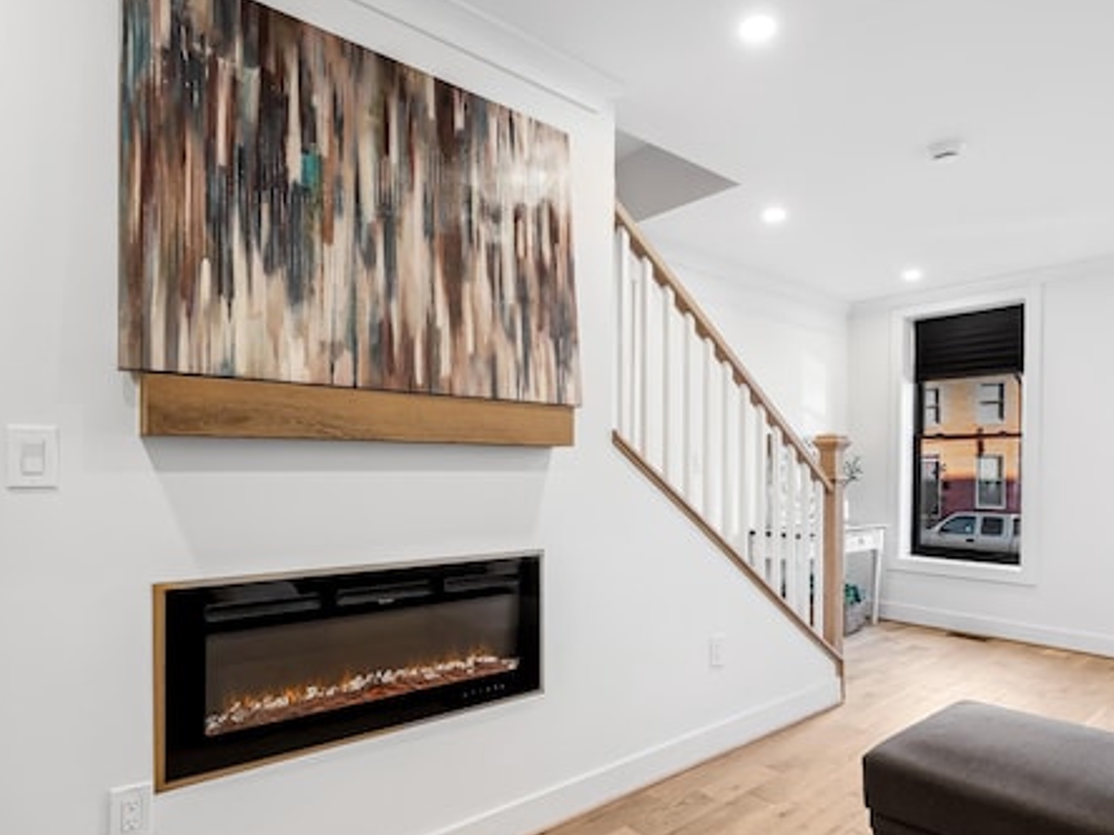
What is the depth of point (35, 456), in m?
1.512
